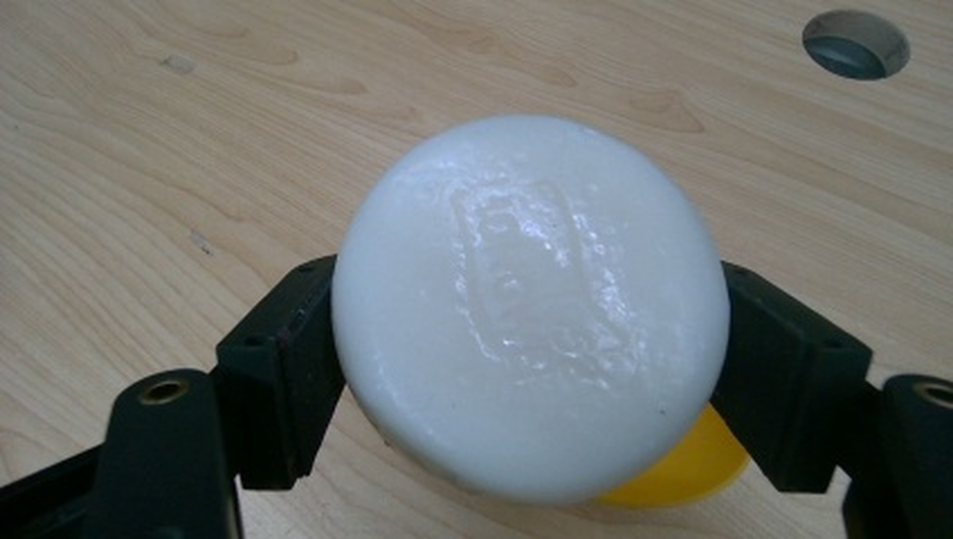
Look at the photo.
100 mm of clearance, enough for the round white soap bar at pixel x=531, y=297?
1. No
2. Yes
2
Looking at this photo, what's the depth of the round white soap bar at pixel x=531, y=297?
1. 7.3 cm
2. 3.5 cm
1
